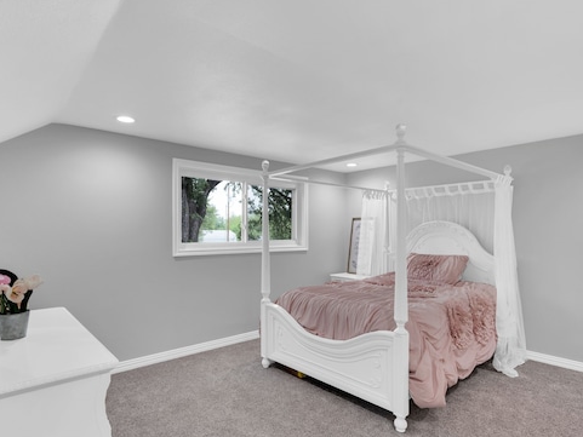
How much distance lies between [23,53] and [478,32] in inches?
74.0

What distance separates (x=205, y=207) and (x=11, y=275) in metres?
1.95

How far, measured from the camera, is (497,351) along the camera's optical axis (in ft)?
11.1

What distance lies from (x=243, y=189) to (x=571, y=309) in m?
3.65

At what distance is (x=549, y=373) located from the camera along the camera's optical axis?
130 inches

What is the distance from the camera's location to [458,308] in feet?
9.91

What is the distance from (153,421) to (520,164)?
413cm

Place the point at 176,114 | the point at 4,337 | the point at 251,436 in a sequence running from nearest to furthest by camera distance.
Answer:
the point at 4,337, the point at 251,436, the point at 176,114

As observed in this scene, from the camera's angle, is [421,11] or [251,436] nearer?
[421,11]

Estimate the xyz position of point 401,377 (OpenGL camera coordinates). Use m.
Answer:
(0.72, -1.04, -2.34)

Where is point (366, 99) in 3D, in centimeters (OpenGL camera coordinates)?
(53, 84, -259)

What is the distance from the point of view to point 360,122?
3153 millimetres

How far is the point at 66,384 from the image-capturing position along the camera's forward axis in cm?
105

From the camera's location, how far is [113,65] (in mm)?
2008

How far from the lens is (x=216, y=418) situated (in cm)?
245

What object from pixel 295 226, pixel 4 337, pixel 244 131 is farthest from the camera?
pixel 295 226

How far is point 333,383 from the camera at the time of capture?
2.76 metres

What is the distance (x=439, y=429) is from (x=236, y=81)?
8.54 feet

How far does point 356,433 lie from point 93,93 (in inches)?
112

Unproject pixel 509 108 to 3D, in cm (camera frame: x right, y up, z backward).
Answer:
(162, 82, -276)

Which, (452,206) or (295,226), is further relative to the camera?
(295,226)

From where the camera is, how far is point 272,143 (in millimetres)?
3805

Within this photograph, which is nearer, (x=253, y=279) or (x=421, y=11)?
(x=421, y=11)
